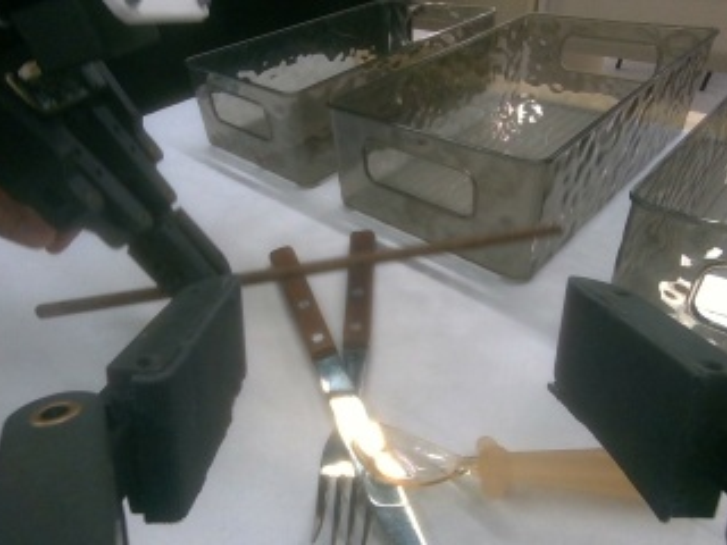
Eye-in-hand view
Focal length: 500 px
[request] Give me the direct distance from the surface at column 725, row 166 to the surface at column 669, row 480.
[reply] 35.7cm
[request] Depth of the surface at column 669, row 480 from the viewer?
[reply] 7.5cm
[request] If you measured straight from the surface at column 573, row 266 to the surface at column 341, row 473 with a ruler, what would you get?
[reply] 18.1cm
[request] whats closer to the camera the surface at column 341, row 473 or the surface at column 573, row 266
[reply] The surface at column 341, row 473
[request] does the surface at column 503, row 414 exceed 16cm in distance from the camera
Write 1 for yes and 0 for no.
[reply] 1
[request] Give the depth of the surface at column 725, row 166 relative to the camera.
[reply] 34.6cm
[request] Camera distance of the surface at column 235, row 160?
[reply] 44.2cm
